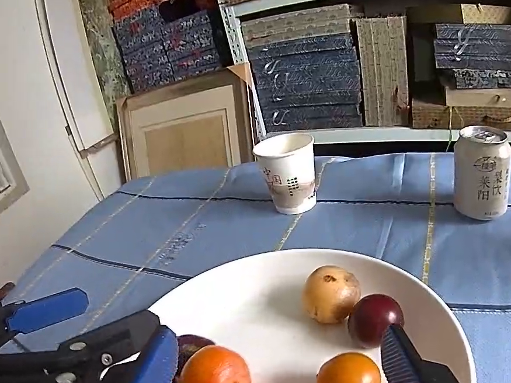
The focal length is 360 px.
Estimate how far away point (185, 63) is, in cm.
134.5
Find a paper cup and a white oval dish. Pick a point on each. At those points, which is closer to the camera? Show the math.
Paper cup: at (286, 156), depth ≈ 39.2 cm
White oval dish: at (244, 304), depth ≈ 30.9 cm
Comparison: 30.9 < 39.2
Closer: white oval dish
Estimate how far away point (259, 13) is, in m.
1.124
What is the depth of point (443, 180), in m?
0.426
